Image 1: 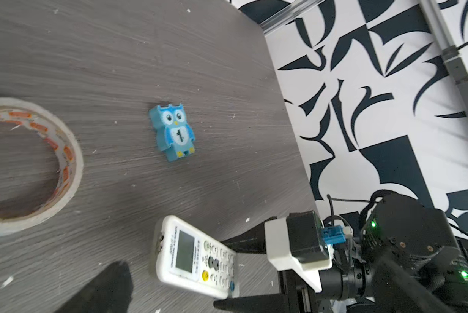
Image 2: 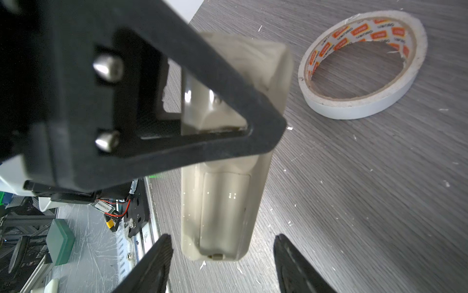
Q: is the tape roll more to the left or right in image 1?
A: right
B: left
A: B
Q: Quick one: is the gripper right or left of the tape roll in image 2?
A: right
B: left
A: B
